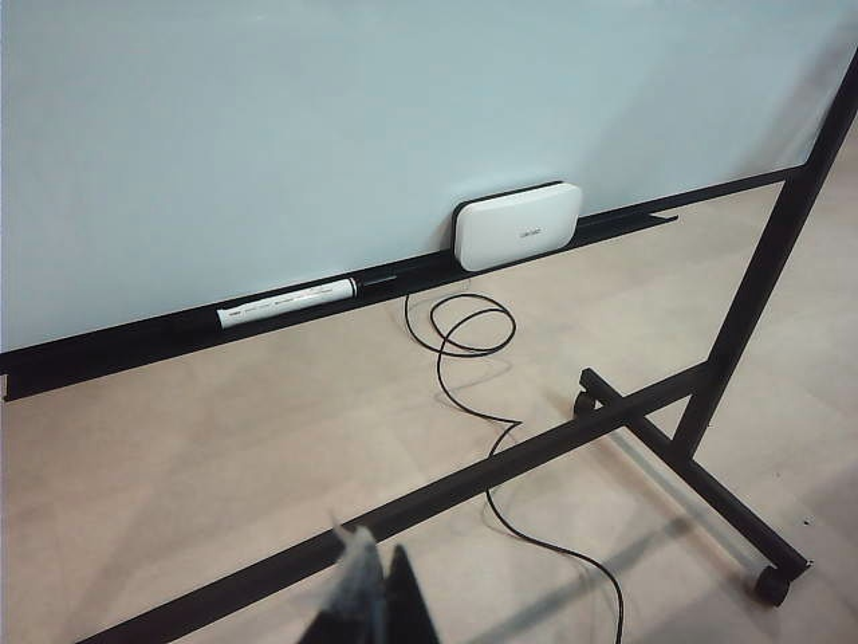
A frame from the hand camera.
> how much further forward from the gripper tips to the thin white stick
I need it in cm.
Approx. 35.4 cm.
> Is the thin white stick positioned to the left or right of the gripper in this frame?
Left.
